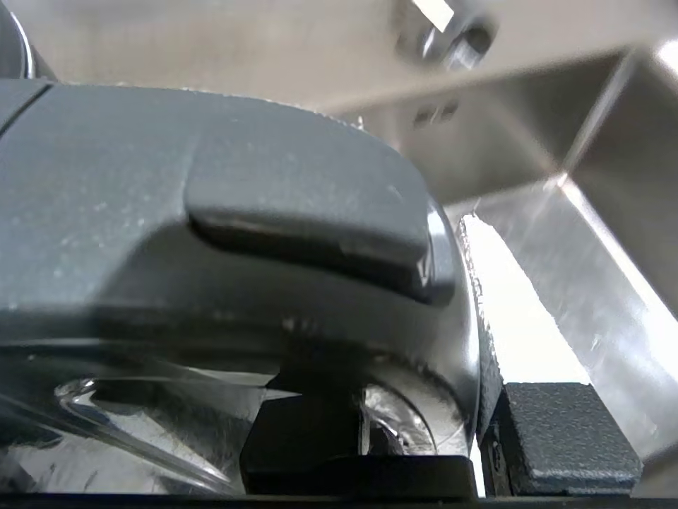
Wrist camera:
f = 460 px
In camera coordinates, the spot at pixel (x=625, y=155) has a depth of 0.539m.
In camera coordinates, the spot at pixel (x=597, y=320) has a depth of 0.539m.
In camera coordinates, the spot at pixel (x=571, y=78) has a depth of 0.479m.
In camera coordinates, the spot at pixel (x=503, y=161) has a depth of 0.593m.
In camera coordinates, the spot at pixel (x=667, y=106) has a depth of 0.471m.
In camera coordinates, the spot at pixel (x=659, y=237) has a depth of 0.524m.
